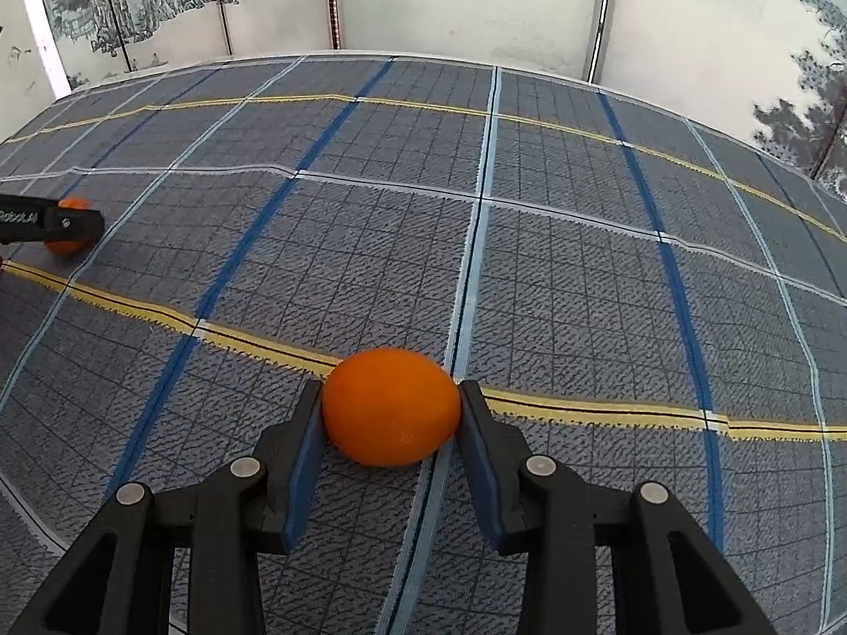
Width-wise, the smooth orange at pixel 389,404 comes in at 3.8 cm.
